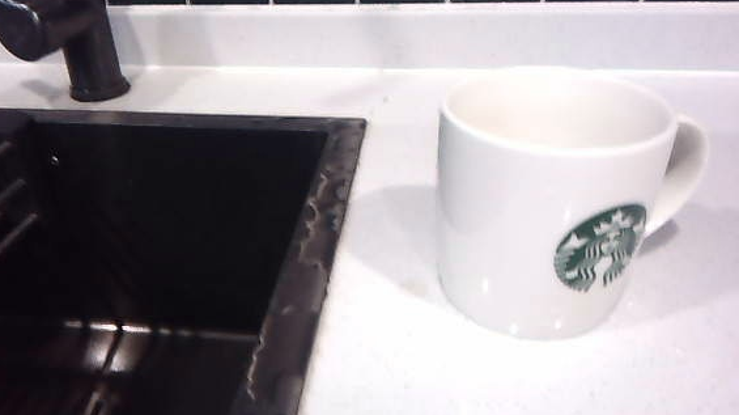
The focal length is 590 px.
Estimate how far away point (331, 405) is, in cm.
22.7
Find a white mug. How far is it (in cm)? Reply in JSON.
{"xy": [565, 164], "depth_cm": 20.0}
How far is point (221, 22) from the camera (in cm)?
53.3
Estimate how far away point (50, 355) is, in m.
0.528
